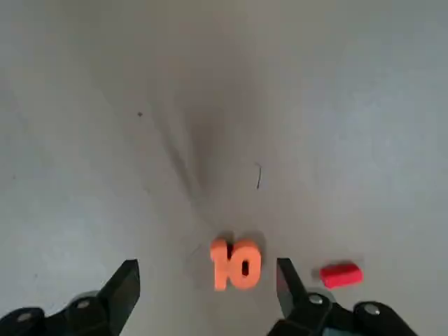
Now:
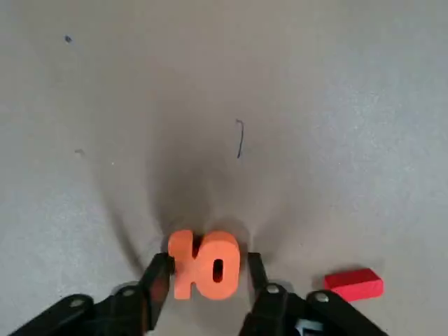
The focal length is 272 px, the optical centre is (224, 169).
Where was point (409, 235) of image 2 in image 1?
[380, 238]
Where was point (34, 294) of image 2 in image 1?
hidden
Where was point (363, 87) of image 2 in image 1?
[344, 137]
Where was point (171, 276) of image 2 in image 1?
[212, 273]
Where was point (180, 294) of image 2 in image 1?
[219, 285]
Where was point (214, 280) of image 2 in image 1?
[243, 274]
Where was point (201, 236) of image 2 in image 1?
[232, 244]
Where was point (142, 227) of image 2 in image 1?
[190, 239]
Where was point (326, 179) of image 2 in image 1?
[319, 201]
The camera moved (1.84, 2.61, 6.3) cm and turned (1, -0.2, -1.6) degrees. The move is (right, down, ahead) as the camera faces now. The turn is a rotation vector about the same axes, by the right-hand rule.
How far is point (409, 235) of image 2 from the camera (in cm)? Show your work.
Match in image 1: (380, 238)
Lens distortion: small
Corrected for the turn = (380, 238) rotated by (-1, 0.2, 1.6) degrees = (380, 248)
Parallax in x = 380 - 409 = -29 px
Pixels from centre = 380 - 224 = 156 px
Depth = (focal length * move right - pixels from centre * move ahead) / parallax = (272 * 1.84 - 156 * 6.3) / (-29) = (500.48 - 982.8) / (-29) = -482.32 / (-29) = 16.6 cm
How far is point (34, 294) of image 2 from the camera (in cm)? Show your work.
Match in image 1: hidden, so can't triangulate
Depth: about 15.8 cm
